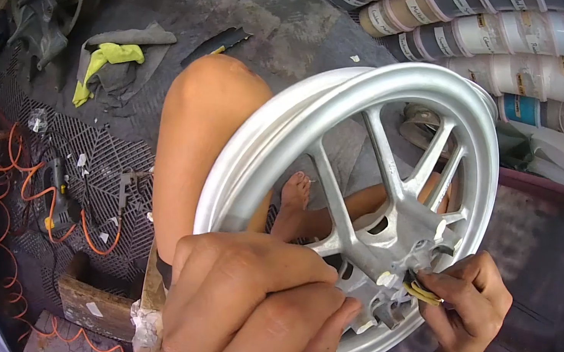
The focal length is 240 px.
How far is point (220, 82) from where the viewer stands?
16.3 cm

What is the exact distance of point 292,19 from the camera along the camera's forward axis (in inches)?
24.72

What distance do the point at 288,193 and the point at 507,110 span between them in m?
0.909

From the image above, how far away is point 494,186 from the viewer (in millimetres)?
216

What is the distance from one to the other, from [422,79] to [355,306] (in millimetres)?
141

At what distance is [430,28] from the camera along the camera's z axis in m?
0.551

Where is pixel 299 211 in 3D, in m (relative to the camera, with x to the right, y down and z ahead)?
(0.055, 0.110, 0.718)

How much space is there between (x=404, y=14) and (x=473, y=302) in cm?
78.7

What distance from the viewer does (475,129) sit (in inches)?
7.06

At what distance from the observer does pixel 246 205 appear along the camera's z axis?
4.51 inches

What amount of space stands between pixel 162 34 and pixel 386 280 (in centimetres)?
70.1

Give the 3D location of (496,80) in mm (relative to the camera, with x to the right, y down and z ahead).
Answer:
(693, -332, 475)

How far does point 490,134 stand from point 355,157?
59.3cm

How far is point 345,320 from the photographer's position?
0.084 metres

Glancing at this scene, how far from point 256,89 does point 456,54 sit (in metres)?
0.772

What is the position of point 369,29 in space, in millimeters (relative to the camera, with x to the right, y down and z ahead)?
(310, -549, 699)

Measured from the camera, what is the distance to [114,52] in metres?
0.381

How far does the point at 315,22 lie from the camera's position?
2.128 ft
